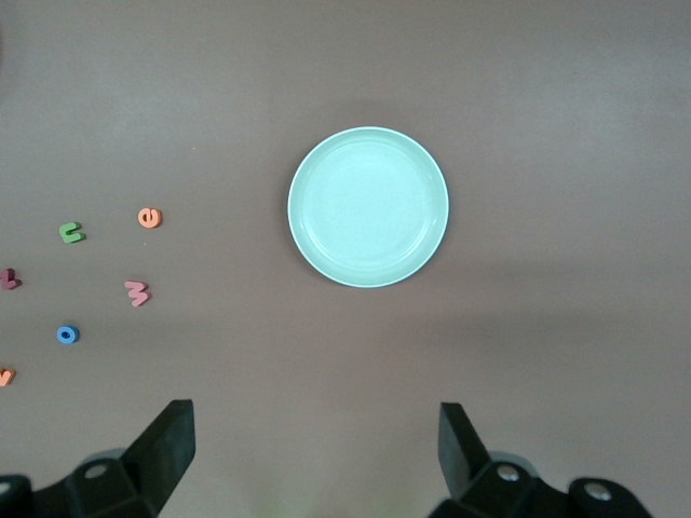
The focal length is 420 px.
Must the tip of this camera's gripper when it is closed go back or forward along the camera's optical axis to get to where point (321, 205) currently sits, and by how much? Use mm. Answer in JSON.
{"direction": "forward", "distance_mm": 368}

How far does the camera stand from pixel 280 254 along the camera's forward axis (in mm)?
551

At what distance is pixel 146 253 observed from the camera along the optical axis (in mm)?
547

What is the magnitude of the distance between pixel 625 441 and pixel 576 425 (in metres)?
0.083

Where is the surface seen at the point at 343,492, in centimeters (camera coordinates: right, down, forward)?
(-0.7, 35.2, 63.0)

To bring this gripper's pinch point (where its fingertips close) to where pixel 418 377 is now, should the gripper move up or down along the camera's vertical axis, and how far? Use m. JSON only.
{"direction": "down", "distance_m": 0.105}

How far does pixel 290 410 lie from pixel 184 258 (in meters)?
0.261

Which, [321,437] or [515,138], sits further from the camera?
[321,437]

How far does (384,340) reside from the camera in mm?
578

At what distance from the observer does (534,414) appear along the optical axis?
23.80 inches

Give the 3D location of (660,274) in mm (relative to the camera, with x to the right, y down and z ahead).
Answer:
(425, 19, 564)

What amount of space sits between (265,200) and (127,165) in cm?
17.7

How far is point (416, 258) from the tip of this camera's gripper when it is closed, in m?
0.389

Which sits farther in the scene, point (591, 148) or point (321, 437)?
point (321, 437)

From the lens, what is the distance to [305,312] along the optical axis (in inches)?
22.38

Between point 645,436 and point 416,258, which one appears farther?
point 645,436

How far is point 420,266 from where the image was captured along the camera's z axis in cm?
53.1

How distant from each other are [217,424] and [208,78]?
0.471 meters

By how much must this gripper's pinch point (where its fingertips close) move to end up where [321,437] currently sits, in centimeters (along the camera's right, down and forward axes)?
(-2.9, 19.9, 44.6)

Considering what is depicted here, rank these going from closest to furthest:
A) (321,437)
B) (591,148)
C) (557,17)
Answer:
(557,17), (591,148), (321,437)

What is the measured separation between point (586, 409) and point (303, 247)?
47.3cm

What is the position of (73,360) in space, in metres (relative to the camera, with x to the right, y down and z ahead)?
(-0.383, 0.140, 0.579)

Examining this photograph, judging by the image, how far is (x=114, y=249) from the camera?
54.6 centimetres

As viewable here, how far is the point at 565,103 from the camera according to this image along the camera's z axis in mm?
516

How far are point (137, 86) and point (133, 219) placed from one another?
163mm

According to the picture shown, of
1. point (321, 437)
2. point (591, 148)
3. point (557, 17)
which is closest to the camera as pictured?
point (557, 17)

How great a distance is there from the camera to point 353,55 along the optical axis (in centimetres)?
50.0
